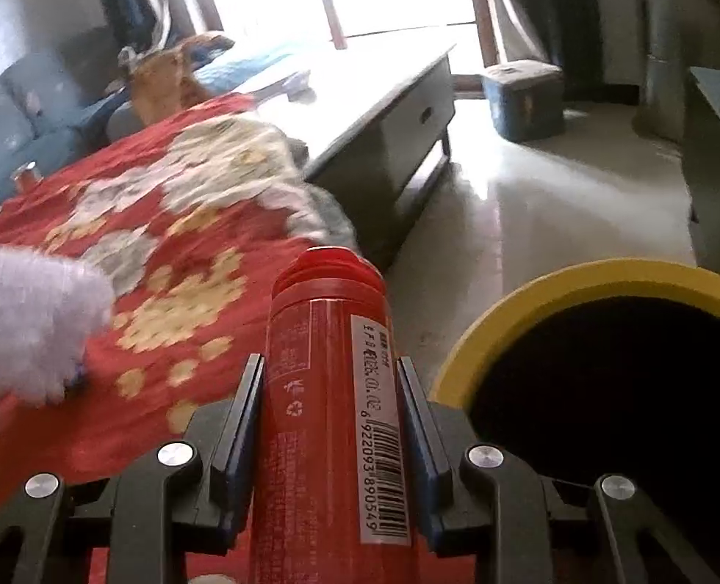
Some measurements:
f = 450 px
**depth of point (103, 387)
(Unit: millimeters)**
220 mm

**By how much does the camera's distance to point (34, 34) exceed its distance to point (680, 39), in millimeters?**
1060 mm

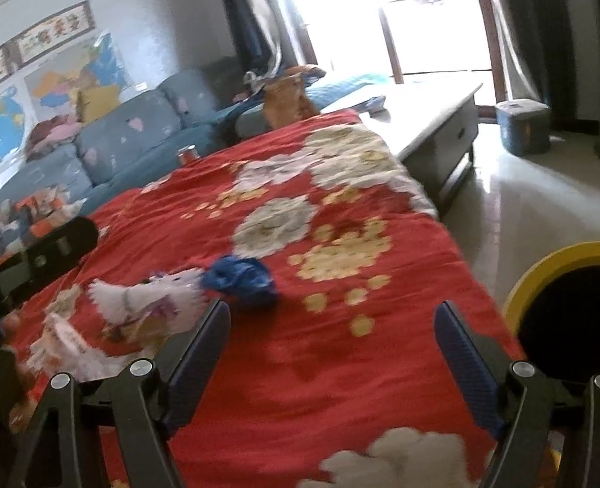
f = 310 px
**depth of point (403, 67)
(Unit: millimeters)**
2069 mm

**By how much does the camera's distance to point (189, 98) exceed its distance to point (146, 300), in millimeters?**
2304 mm

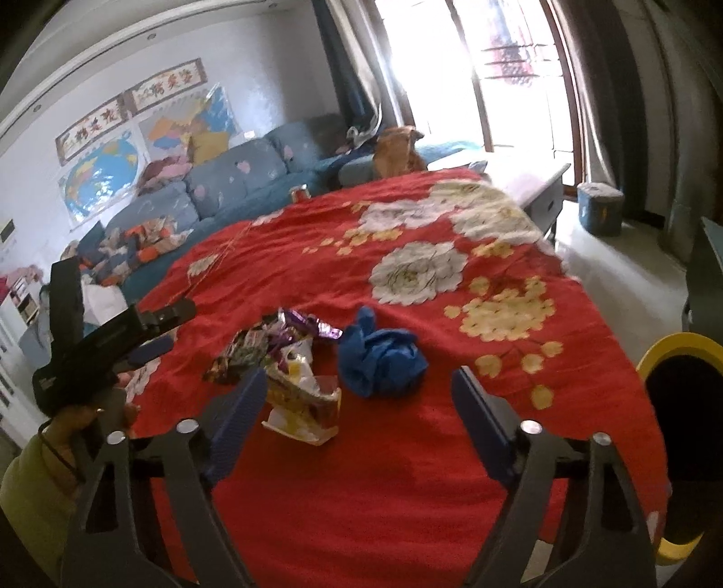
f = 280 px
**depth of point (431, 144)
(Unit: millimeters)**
1691 mm

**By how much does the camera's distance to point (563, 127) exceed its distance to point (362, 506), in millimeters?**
1210 mm

